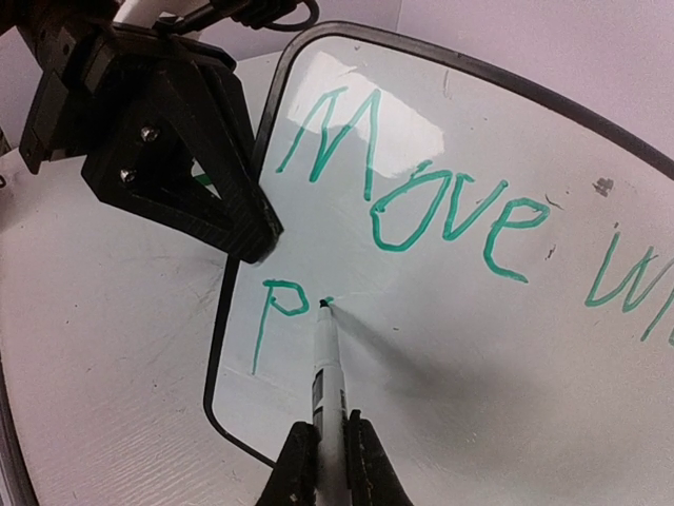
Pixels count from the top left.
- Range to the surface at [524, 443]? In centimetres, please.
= 11.7
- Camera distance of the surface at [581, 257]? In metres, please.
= 0.095
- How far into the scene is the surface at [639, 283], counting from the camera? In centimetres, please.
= 8.8
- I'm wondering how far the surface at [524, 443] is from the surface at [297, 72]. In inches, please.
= 6.4
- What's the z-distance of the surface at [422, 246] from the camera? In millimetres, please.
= 114
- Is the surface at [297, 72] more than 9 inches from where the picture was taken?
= no
